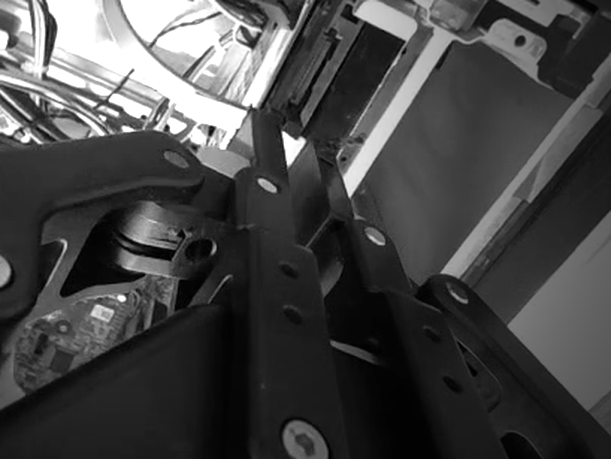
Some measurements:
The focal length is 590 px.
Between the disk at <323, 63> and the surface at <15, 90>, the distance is 14.4 cm.
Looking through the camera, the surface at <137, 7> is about 29.9 cm away.
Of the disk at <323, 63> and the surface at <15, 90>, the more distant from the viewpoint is the surface at <15, 90>.
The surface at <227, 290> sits 9.5 cm from the camera.
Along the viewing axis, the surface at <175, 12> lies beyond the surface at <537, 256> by 11.6 cm.
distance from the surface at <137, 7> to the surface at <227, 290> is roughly 25.2 cm
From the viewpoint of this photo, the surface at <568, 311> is 43.5 cm away.
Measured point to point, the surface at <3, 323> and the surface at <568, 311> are 43.0 cm apart.
